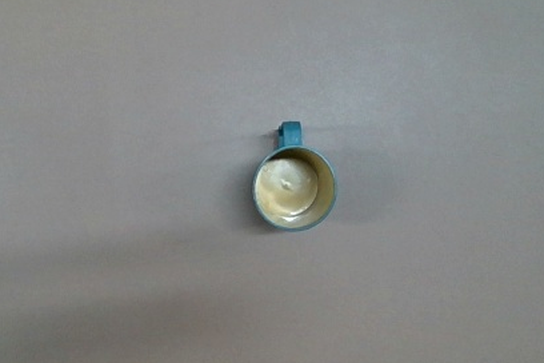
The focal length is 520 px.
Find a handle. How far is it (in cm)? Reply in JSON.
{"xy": [288, 131], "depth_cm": 53.6}
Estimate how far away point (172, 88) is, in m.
0.589
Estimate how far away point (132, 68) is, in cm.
59.1
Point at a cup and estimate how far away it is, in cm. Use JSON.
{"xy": [295, 188], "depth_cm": 58.7}
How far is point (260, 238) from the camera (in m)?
0.595
